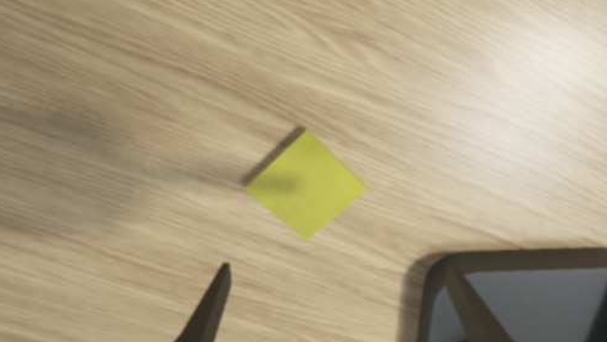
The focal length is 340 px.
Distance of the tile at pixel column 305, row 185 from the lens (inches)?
8.2 in.
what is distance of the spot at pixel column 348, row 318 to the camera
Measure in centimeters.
26.4 cm.
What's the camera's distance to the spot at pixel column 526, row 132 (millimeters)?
199 mm.
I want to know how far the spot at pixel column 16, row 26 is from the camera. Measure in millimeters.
178 mm.
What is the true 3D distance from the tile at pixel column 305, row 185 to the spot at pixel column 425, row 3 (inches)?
4.7 in.
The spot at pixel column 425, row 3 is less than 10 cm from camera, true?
Nope.
